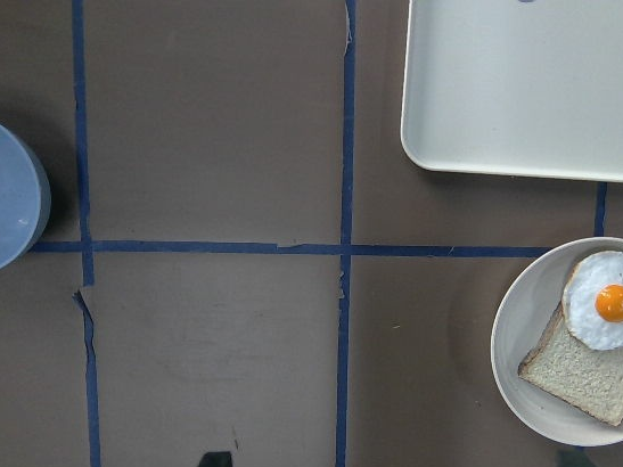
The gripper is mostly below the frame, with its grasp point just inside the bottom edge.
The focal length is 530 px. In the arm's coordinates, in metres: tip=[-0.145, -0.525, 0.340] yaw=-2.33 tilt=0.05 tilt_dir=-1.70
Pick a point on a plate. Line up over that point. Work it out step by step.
Plate: at (529, 304)
Where the gripper would land: (351, 304)
Gap right in the image ≈ 0.168 m
Gap up in the image ≈ -0.003 m
Image right, in the arm's axes = (cos(yaw), sin(yaw)) = (cos(-2.33), sin(-2.33)) = (-0.688, -0.725)
Image up, in the arm's axes = (-sin(yaw), cos(yaw)) = (0.725, -0.688)
Move = gap right × image right + gap up × image up = 0.168 × (-0.688, -0.725) + (-0.003) × (0.725, -0.688) = (-0.118, -0.120) m
New position = tip + move = (-0.145, -0.525) + (-0.118, -0.120) = (-0.263, -0.645) m
Distance to move = √((-0.118)² + (-0.120)²) = 0.168 m
Lined up already (within 0.02 m)? 0.168 ≥ 0.02, so no
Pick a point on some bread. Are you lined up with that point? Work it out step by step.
Bread: at (599, 382)
Where the gripper would land: (351, 304)
Gap right in the image ≈ 0.233 m
Gap up in the image ≈ -0.077 m
Image right, in the arm's axes = (cos(yaw), sin(yaw)) = (cos(-2.33), sin(-2.33)) = (-0.688, -0.725)
Image up, in the arm's axes = (-sin(yaw), cos(yaw)) = (0.725, -0.688)
Move = gap right × image right + gap up × image up = 0.233 × (-0.688, -0.725) + (-0.077) × (0.725, -0.688) = (-0.216, -0.116) m
New position = tip + move = (-0.145, -0.525) + (-0.216, -0.116) = (-0.361, -0.641) m
Distance to move = √((-0.216)² + (-0.116)²) = 0.245 m
Lined up (within 0.02 m)? 0.245 ≥ 0.02, so no
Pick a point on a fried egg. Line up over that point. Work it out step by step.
Fried egg: at (612, 295)
Where the gripper would land: (351, 304)
Gap right in the image ≈ 0.234 m
Gap up in the image ≈ 0.007 m
Image right, in the arm's axes = (cos(yaw), sin(yaw)) = (cos(-2.33), sin(-2.33)) = (-0.688, -0.725)
Image up, in the arm's axes = (-sin(yaw), cos(yaw)) = (0.725, -0.688)
Move = gap right × image right + gap up × image up = 0.234 × (-0.688, -0.725) + 0.007 × (0.725, -0.688) = (-0.156, -0.174) m
New position = tip + move = (-0.145, -0.525) + (-0.156, -0.174) = (-0.301, -0.699) m
Distance to move = √((-0.156)² + (-0.174)²) = 0.234 m
Lined up already (within 0.02 m)? 0.234 ≥ 0.02, so no
